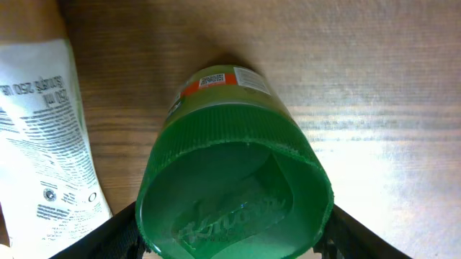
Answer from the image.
[INFO] forward gripper travel left to the barcode label near x=217, y=79 (m): 0.036
[INFO] Vertical gripper aim correction toward the barcode label near x=217, y=79 (wrist cam): up
